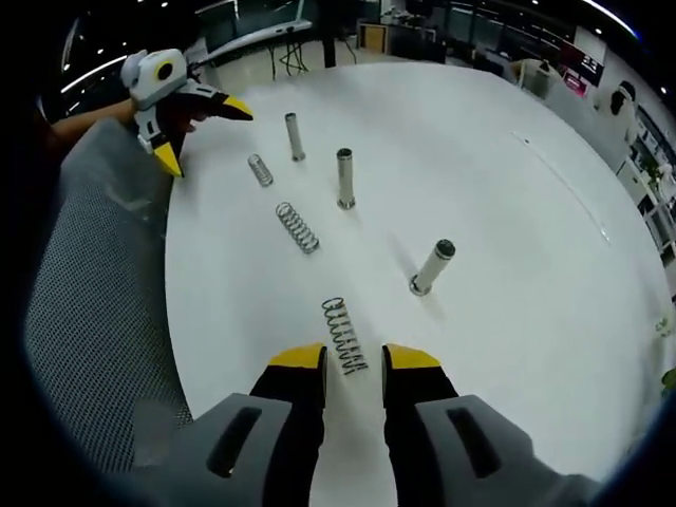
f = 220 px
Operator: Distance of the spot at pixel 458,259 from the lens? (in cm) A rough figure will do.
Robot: 17 centimetres
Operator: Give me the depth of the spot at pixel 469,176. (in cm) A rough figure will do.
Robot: 22 centimetres
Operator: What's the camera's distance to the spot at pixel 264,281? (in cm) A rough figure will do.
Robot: 17 centimetres
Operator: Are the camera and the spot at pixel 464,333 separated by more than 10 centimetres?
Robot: Yes
